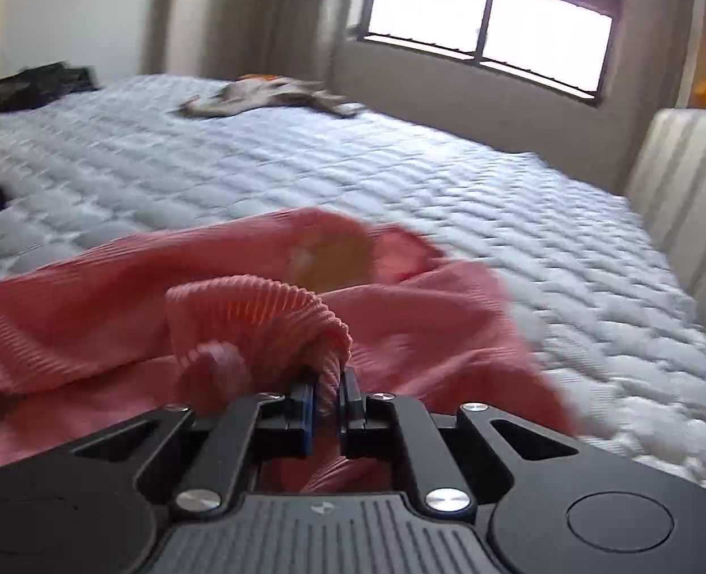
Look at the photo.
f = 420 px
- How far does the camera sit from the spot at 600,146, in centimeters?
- 169.5 centimeters.
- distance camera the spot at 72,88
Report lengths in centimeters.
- 99.5 centimeters.
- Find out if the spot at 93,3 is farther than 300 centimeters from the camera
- No.
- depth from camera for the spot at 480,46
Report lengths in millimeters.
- 1820 millimeters.
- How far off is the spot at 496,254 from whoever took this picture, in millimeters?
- 480 millimeters.
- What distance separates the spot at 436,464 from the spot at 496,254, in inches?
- 17.5 inches.
